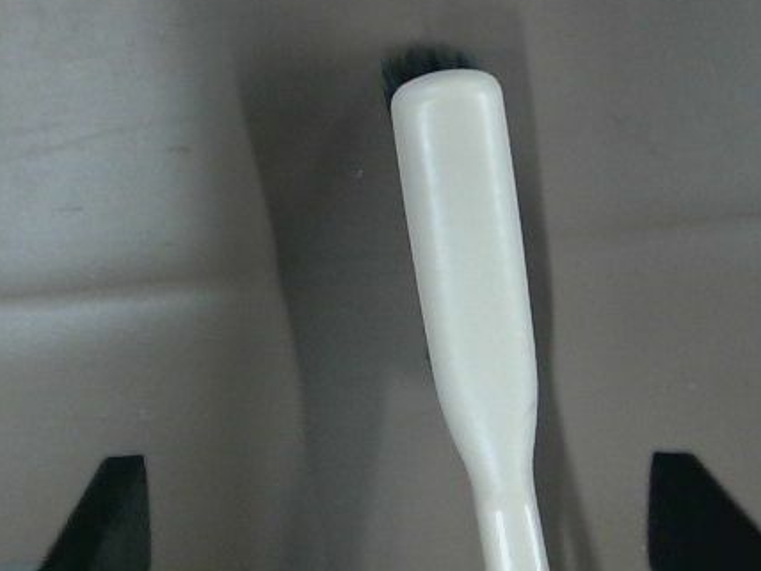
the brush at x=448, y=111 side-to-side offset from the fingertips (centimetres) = right 2.2
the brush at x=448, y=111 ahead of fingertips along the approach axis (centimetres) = 12.1
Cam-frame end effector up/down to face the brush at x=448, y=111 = up
